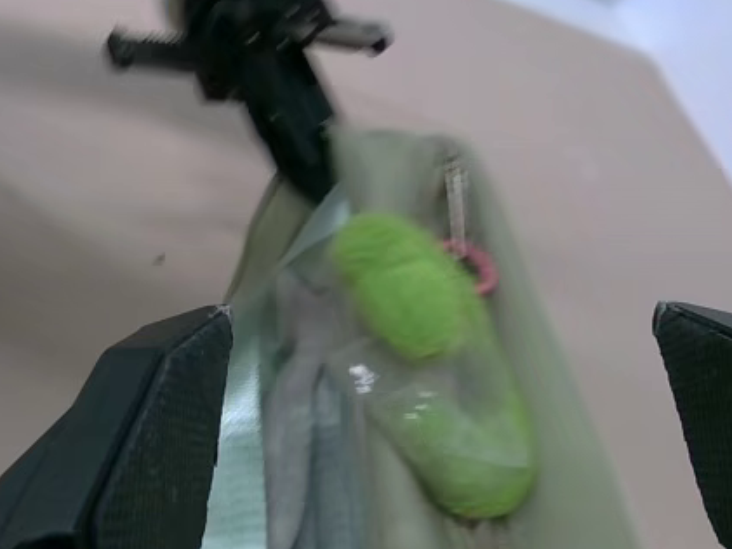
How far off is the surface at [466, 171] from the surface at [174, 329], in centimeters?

17.2 centimeters

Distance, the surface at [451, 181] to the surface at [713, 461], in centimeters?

16.3 centimeters

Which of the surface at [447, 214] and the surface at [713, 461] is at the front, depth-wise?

The surface at [713, 461]

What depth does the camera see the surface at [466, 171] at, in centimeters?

24.4 centimeters

